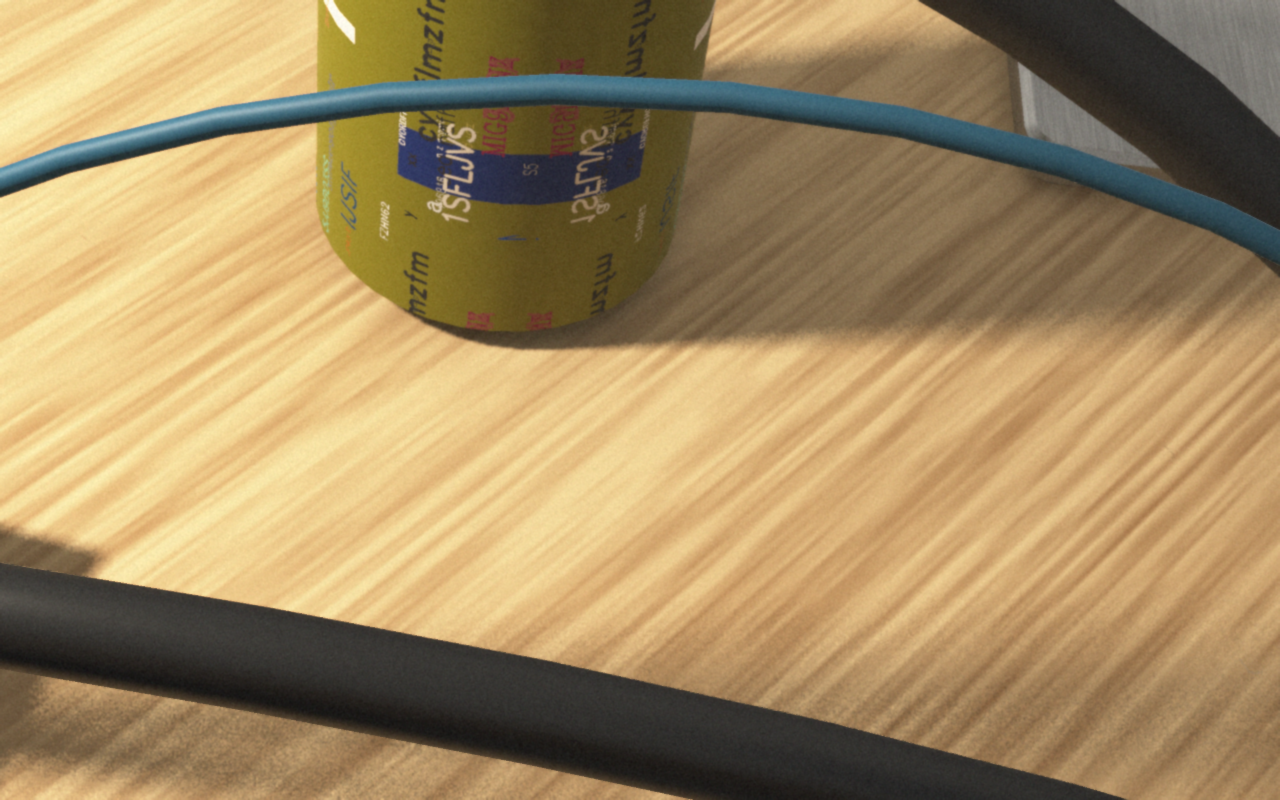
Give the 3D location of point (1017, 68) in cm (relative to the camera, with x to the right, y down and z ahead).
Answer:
(8.7, -7.6, 52.5)

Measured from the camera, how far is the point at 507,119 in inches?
16.35

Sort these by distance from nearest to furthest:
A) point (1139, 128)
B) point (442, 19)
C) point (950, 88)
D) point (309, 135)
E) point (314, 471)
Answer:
1. point (1139, 128)
2. point (442, 19)
3. point (314, 471)
4. point (309, 135)
5. point (950, 88)

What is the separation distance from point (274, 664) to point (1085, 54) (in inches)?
5.90

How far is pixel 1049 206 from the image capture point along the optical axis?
51.0cm

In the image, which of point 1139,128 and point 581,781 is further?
point 581,781

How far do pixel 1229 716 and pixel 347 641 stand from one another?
272mm

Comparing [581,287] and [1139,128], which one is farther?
[581,287]

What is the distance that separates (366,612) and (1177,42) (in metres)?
0.242

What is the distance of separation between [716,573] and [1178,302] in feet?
0.428

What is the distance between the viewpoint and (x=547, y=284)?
0.451m

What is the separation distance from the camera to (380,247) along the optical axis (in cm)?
45.2

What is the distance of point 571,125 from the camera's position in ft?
1.374

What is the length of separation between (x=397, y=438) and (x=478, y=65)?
0.263 ft

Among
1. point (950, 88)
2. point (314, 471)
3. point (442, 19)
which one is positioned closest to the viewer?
point (442, 19)

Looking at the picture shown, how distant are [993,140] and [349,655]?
103 mm

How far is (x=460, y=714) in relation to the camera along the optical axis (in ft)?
0.628

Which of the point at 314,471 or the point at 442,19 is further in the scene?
the point at 314,471

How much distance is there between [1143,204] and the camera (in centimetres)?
25.7

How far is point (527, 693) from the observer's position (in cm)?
19.2

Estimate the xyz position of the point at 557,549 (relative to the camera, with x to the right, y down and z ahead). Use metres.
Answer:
(-0.016, 0.028, 0.433)

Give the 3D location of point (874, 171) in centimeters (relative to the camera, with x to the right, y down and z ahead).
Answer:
(5.2, -5.1, 51.1)

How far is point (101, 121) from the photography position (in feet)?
1.618
